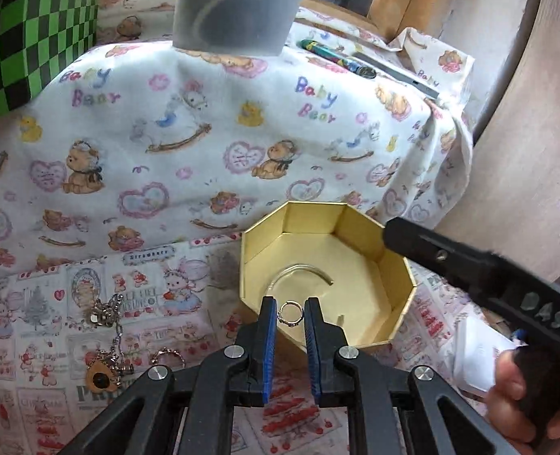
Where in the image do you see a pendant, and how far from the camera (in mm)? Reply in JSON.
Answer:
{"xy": [102, 379], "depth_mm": 107}

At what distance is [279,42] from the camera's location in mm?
128

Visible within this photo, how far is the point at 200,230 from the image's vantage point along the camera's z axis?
19.7cm

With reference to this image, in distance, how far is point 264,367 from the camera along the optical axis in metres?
0.069

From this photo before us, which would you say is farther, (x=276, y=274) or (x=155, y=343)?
(x=276, y=274)

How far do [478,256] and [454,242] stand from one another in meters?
0.019

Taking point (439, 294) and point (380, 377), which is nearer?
point (380, 377)

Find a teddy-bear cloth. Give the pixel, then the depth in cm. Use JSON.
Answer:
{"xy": [208, 132], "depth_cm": 13.6}

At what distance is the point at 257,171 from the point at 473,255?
145 millimetres

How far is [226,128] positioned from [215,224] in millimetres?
86

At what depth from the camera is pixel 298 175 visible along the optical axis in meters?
0.196

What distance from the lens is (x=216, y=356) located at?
71mm

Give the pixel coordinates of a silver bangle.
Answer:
(301, 274)

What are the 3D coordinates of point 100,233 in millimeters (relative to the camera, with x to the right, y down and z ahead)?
(-134, 3, 150)

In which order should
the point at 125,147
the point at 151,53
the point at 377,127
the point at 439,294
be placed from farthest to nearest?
the point at 439,294 → the point at 377,127 → the point at 125,147 → the point at 151,53

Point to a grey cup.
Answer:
(232,11)

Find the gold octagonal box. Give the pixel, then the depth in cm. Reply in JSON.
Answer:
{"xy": [398, 314], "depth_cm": 14.6}

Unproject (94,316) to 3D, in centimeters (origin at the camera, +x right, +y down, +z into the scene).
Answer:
(-13.4, 6.1, 13.3)

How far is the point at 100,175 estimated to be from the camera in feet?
0.392

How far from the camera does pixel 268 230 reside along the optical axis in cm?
19.6

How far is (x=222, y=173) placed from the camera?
0.164 metres

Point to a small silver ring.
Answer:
(291, 314)

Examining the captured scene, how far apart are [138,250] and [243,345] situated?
14.2 centimetres
